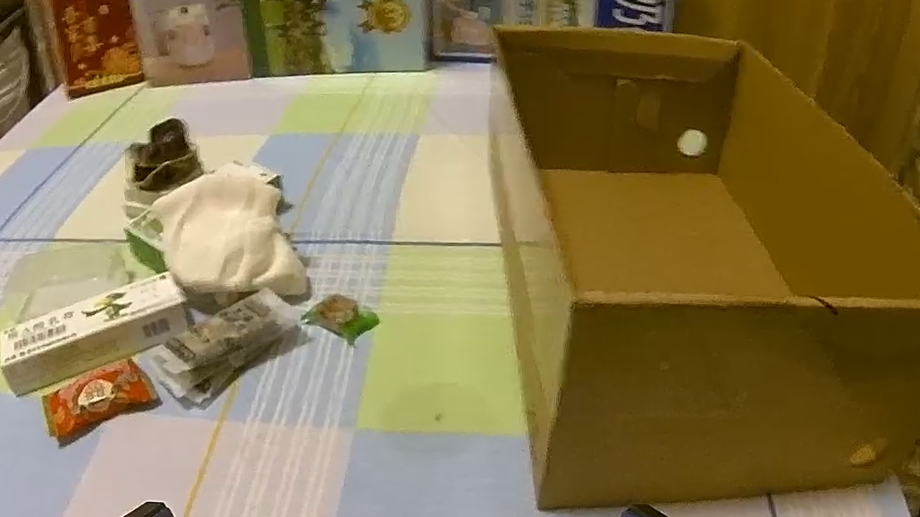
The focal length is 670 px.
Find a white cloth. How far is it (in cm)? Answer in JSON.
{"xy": [221, 236], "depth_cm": 41.2}
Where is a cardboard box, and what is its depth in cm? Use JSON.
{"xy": [738, 313], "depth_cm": 22.1}
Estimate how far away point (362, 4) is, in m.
0.655
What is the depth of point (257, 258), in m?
0.412
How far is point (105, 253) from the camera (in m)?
0.485
